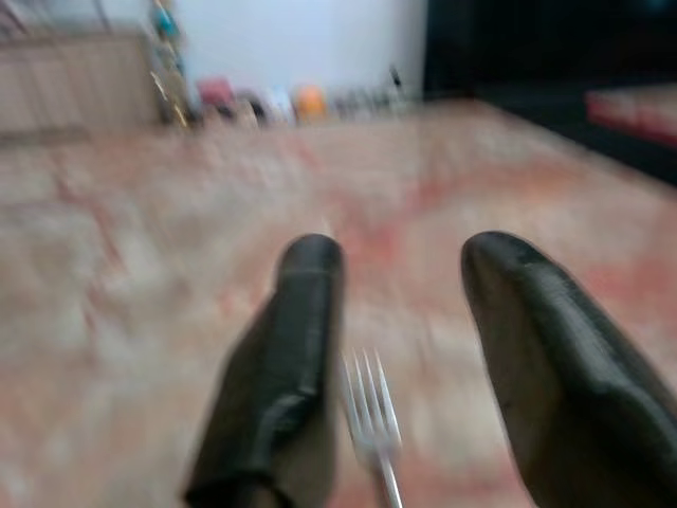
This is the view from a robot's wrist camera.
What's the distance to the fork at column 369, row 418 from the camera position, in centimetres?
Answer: 23
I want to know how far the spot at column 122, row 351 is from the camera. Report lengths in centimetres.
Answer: 28
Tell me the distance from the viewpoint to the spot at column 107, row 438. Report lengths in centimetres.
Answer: 22
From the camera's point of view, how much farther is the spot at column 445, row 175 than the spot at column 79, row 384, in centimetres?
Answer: 32
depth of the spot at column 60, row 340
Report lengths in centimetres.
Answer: 30
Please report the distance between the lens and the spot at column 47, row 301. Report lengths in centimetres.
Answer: 34
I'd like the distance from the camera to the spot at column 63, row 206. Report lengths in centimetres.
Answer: 52
